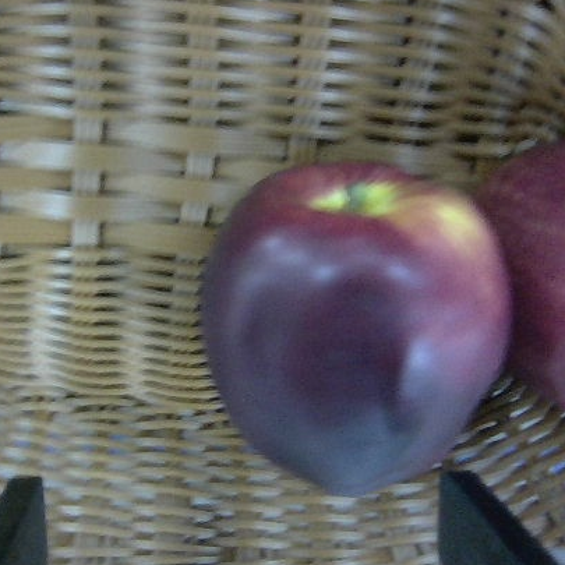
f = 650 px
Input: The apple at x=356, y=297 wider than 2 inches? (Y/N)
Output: Y
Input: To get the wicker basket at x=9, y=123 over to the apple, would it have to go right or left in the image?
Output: Right
